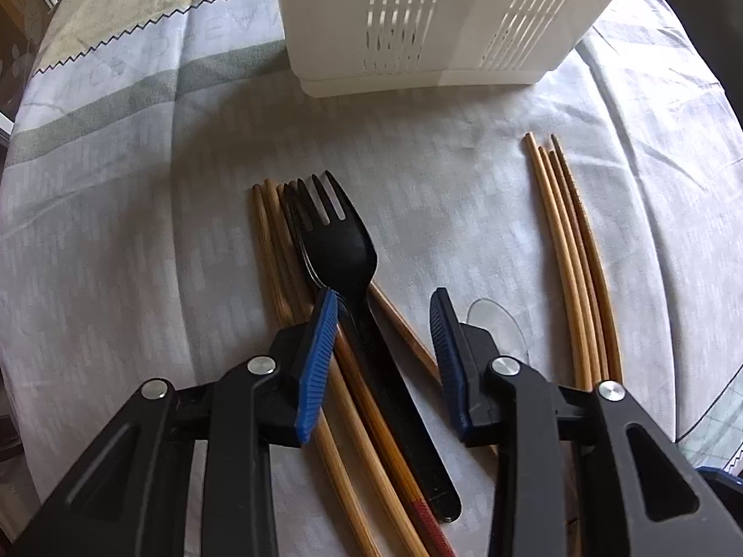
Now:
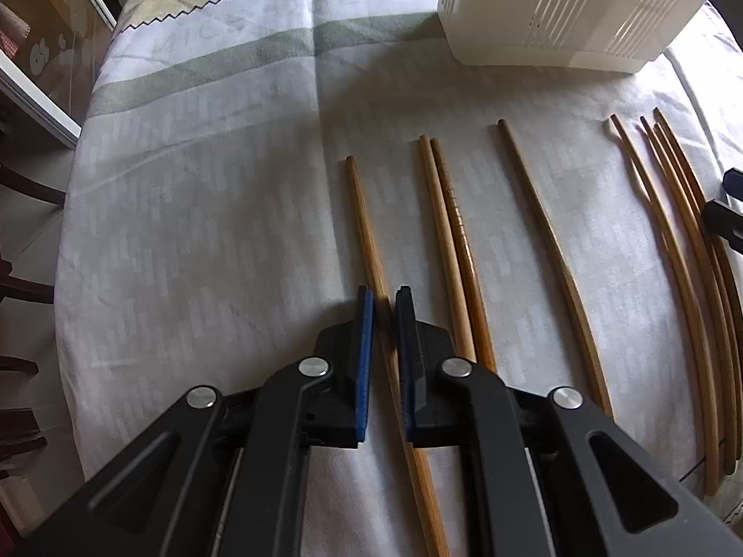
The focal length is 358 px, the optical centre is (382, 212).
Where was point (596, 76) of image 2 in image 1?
[476, 93]
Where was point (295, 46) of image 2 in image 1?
[158, 91]
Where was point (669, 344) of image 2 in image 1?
hidden
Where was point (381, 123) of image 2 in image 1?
[220, 171]
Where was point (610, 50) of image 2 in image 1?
[485, 65]
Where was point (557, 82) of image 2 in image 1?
[421, 106]
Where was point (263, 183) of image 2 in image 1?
[124, 234]
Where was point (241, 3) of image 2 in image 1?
[125, 43]
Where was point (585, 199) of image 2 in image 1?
[433, 243]
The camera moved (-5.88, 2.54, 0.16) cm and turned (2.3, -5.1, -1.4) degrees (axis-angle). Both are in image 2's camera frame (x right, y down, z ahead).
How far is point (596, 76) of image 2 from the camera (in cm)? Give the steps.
Match in image 1: (476, 93)
Lens distortion: too large to triangulate
Depth by eye: about 16.9 cm
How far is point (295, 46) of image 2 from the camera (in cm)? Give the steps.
Match in image 1: (158, 91)
Lens distortion: too large to triangulate
Depth by eye: about 16.9 cm
